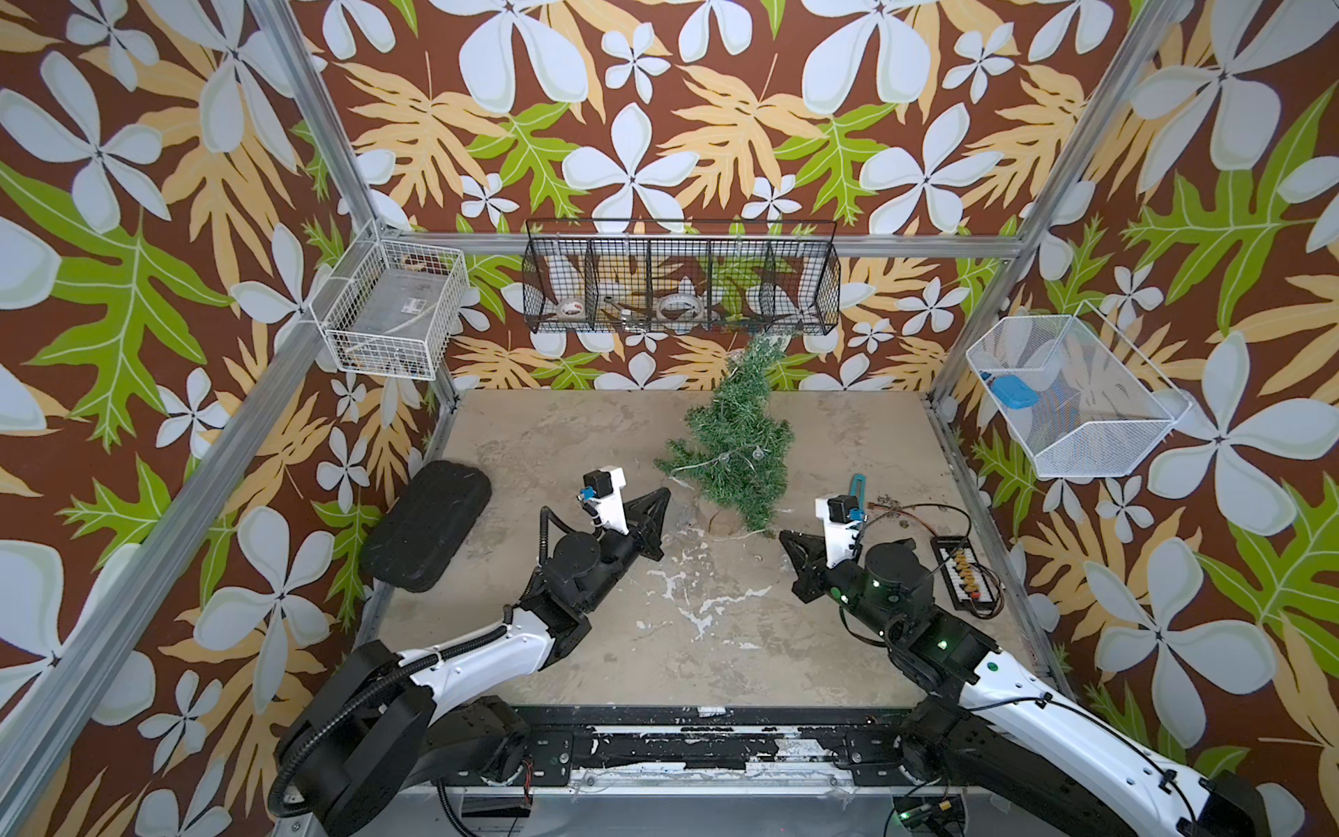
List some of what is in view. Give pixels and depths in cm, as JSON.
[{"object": "small green christmas tree", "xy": [737, 450], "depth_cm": 78.6}, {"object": "white square wire basket", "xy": [393, 307], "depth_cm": 87.5}, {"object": "white hexagonal mesh basket", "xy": [1100, 406], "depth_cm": 80.0}, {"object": "black base rail", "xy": [826, 744], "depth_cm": 77.4}, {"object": "vertical aluminium frame post", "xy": [1015, 266], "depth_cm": 97.7}, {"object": "black oval case", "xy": [417, 539], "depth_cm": 91.1}]
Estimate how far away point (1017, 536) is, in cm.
99.9
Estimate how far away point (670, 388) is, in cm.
125.6
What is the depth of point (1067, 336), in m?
0.87
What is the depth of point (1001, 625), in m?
0.89
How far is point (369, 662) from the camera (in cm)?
44.9
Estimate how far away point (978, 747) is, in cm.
61.7
